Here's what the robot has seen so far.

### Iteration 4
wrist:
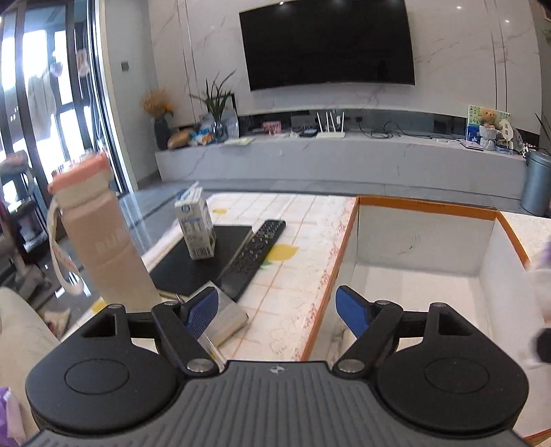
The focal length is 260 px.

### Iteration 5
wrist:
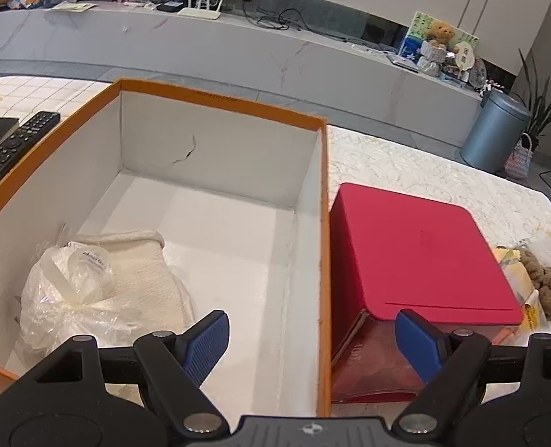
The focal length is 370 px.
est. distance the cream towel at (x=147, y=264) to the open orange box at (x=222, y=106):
164 mm.
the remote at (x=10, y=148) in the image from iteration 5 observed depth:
380 mm.
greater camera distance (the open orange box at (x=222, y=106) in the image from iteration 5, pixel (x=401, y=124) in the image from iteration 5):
Pixel (x=401, y=124) in the image from iteration 5.

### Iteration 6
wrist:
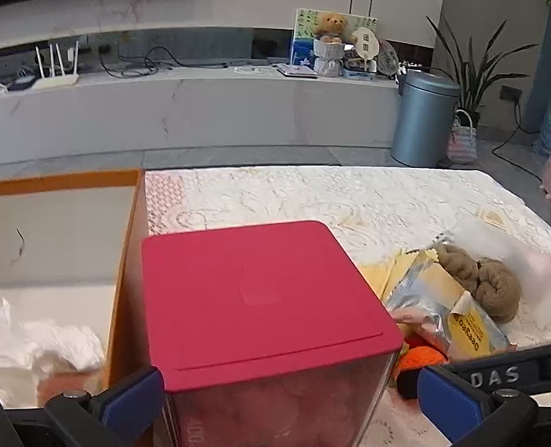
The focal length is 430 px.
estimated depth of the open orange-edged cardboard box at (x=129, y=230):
254 mm.

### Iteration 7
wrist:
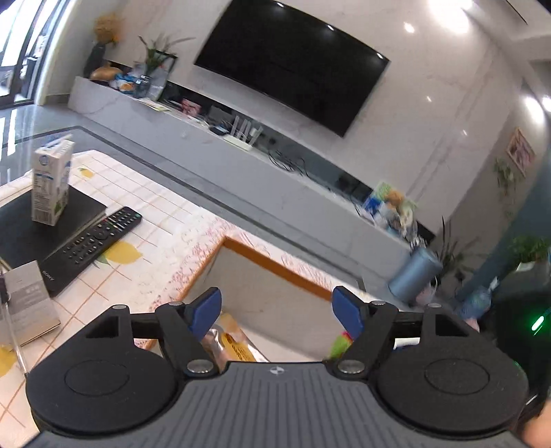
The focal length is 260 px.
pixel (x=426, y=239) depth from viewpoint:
1928 mm.
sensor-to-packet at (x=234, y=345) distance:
264 mm.
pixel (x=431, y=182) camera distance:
1728 mm.
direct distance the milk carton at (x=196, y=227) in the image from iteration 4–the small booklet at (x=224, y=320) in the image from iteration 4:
171 mm.
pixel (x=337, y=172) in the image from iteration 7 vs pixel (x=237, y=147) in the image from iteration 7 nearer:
Pixel (x=237, y=147) in the image from iteration 7.

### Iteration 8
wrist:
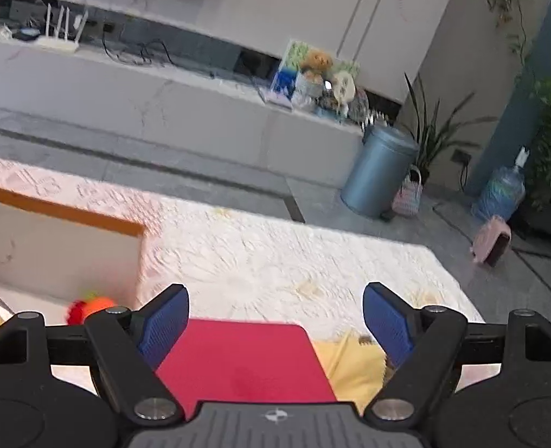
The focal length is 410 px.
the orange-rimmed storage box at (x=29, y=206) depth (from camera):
304 mm.
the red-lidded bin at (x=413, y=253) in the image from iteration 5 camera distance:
234 mm.
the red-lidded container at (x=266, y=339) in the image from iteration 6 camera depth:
189 mm.
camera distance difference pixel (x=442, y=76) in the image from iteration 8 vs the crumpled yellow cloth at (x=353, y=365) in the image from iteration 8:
1623 mm.
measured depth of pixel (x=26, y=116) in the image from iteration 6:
1485 mm.
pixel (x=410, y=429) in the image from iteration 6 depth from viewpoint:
276 mm.
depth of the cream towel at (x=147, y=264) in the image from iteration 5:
282 mm.
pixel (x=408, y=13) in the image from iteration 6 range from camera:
1819 mm.
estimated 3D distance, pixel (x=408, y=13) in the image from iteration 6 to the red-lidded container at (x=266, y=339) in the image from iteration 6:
2051 mm.
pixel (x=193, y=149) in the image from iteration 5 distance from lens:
372 mm.
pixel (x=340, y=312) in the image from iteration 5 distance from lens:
223 mm.
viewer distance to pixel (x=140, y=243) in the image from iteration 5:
293 mm.
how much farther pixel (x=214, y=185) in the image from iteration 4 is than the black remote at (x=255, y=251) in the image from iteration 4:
1497 mm.
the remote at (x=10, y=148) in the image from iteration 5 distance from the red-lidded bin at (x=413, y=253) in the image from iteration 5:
477 mm.
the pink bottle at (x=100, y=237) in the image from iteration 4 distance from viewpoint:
255 mm.
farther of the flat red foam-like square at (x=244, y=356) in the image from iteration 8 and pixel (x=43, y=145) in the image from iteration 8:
Pixel (x=43, y=145) in the image from iteration 8.
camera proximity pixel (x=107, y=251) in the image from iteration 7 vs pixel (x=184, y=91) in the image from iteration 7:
Pixel (x=107, y=251) in the image from iteration 7.
